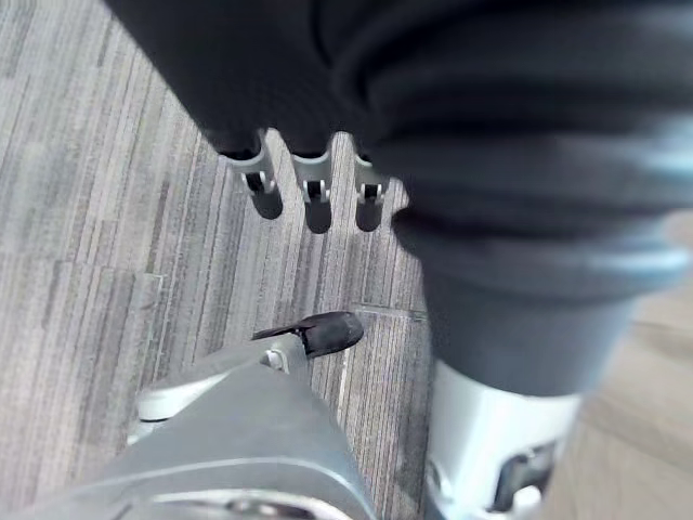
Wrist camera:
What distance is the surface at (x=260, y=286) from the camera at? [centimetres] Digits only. 54.7
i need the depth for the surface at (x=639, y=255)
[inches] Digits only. 1.8
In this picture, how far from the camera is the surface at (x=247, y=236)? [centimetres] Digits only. 54.9
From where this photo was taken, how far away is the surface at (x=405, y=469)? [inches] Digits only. 22.2
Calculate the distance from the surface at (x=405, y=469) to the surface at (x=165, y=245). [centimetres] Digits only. 54.9
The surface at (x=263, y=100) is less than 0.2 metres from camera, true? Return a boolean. true
